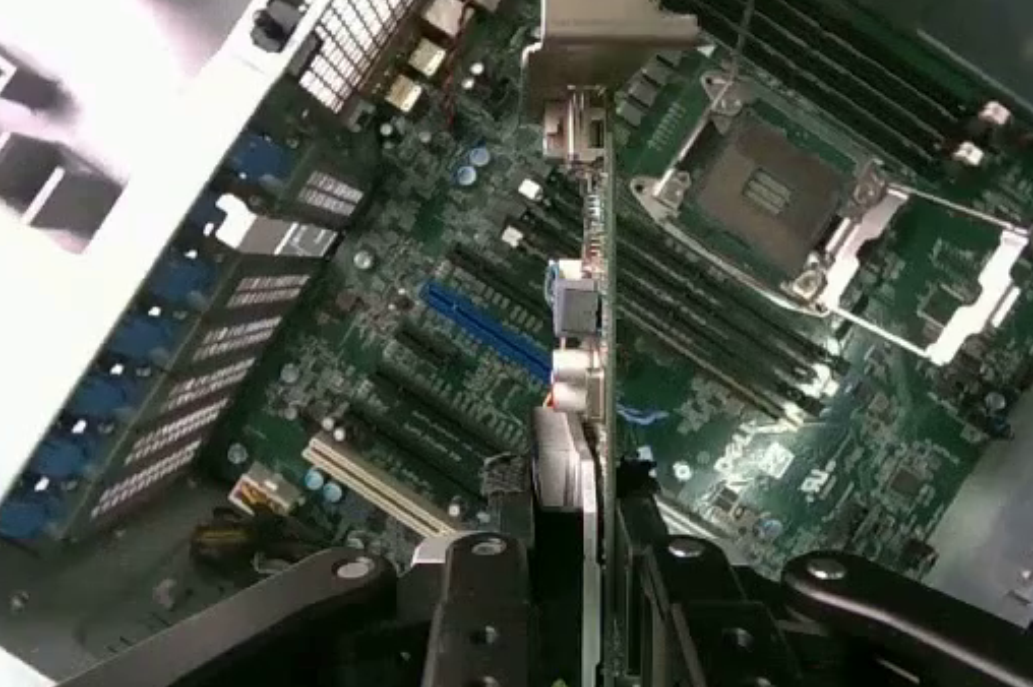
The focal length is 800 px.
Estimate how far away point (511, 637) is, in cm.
8.5
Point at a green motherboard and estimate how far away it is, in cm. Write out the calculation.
Pixel: (796, 433)
Opposite edges: (379, 141), (971, 470)
Size in pixels = √((971 - 379)² + (470 - 141)²) = 677 px
True size ≈ 29.6 cm
Depth = focal length · true size / size in pixels = 800 · 29.6 / 677 = 35.0 cm
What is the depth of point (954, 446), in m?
0.347
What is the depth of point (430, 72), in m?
0.333
